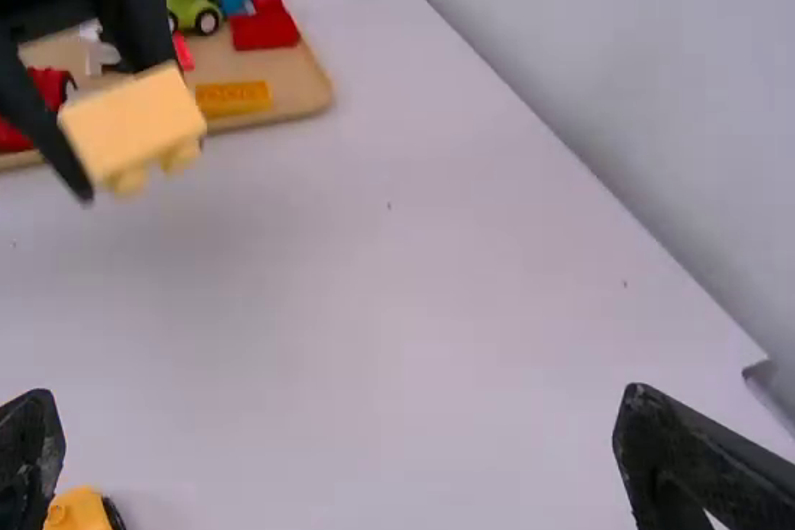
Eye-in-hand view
1. If they were exactly equal in size, which would fill less of the frame: the orange block at pixel [235, 97] or the held block at pixel [133, 126]?
The orange block
2. To push the orange block at pixel [235, 97] off the farther of the photo's left and right edges, which side of it do I poke, right or left?
Left
3. If both were the same real size, which would look smaller in the photo: the orange block at pixel [235, 97] or the held block at pixel [133, 126]?
The orange block
